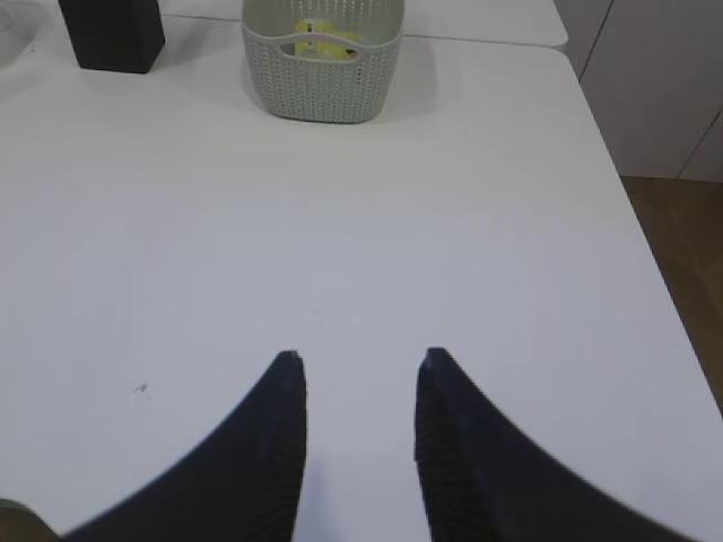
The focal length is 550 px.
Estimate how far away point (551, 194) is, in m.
0.512
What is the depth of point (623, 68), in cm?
150.8
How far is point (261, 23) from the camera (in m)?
0.588
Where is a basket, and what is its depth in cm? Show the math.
Position in the image: (340, 84)
Edges: (247, 61), (395, 61)
Span in the image = 395 − 247 = 148 px
Physical span ≈ 13.8 cm
Depth = focal length × physical span ÷ span in the image = 550 × 13.8 ÷ 148 = 51.3 cm
